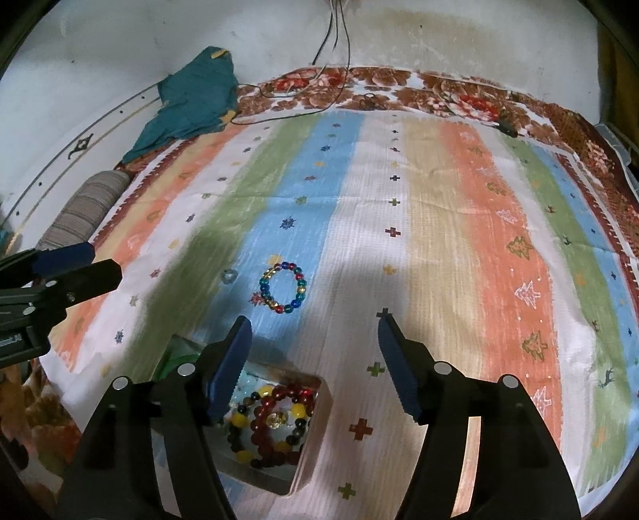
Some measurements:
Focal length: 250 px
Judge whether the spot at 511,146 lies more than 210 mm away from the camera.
yep
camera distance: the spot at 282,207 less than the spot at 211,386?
nope
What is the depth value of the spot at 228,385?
roughly 77 mm
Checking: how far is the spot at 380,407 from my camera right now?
roughly 177 mm
